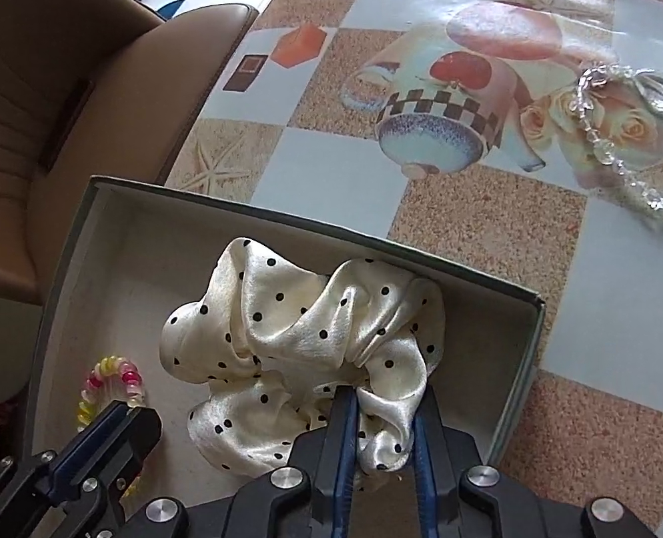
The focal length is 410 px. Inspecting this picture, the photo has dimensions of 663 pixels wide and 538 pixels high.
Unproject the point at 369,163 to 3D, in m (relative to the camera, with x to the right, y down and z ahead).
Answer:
(0.015, -0.043, 0.161)

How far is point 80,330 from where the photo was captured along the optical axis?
187 mm

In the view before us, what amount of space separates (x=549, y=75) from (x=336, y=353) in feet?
0.451

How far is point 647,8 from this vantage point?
0.122 meters

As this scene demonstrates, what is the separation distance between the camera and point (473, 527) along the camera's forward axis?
0.063 m

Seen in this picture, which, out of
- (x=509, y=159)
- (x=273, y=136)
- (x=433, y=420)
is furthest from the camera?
(x=273, y=136)

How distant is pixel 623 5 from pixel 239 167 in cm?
20.4

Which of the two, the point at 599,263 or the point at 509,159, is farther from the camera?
the point at 509,159

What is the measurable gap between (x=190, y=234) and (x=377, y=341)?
0.359ft

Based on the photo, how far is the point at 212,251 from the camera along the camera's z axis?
0.172 metres

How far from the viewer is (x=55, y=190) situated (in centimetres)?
51.7

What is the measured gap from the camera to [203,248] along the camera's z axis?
17.5 cm

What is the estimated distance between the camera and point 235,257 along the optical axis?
118mm

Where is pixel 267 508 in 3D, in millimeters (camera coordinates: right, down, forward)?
(-13, 44, 67)

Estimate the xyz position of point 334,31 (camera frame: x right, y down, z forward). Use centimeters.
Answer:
(-0.2, -12.4, 18.8)

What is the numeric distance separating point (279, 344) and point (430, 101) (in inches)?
4.53

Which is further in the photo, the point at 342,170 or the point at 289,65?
the point at 289,65

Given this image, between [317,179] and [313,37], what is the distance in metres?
0.088

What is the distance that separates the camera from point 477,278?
0.099 meters

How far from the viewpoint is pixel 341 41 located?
0.184 metres

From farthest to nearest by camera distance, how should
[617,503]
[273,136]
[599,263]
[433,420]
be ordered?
[273,136] > [599,263] > [433,420] > [617,503]

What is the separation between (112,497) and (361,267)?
0.125 metres

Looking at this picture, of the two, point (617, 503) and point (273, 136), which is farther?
point (273, 136)
